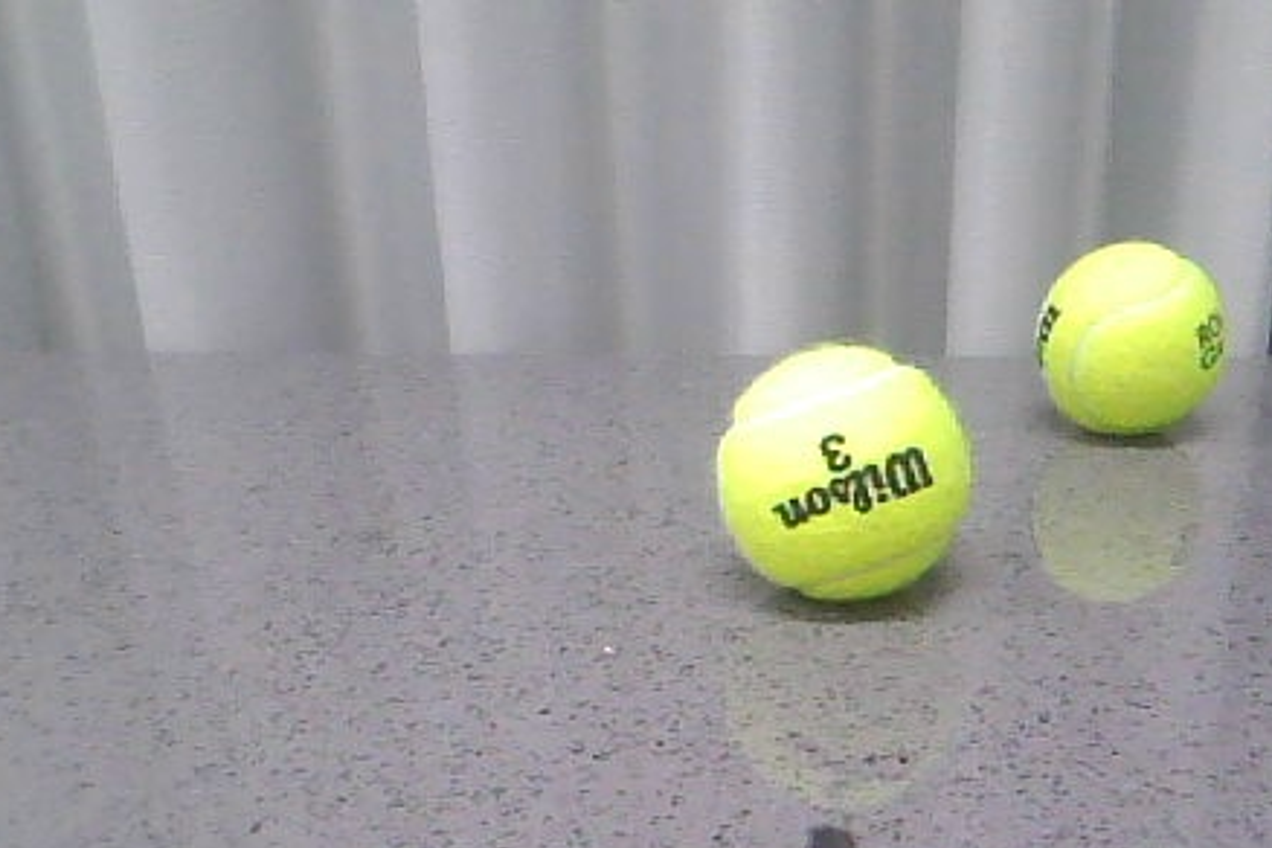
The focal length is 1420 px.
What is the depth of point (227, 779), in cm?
30.9
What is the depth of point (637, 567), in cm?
41.7
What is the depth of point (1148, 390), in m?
0.492
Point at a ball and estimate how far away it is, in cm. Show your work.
Location: (846, 471)
Edge pixels: (715, 474), (971, 474)
Apparent size = 971 - 715 = 256 px
Physical size ~ 6.7 cm
Distance from the camera = focal length * physical size / apparent size = 1420 * 6.7 / 256 = 37.2 cm
